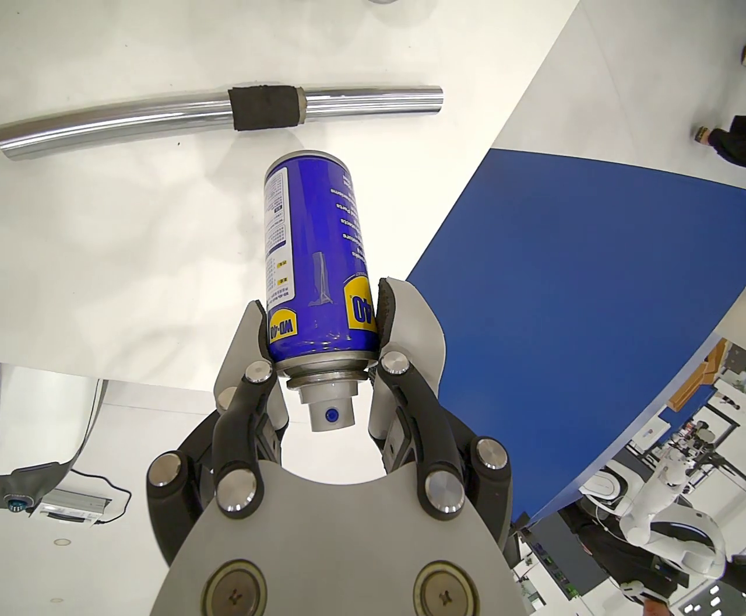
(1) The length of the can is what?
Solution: Somewhere around 4.7 in.
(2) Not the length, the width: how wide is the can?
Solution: My estimate is 1.6 in.
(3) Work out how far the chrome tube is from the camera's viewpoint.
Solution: Maybe 4.9 in.
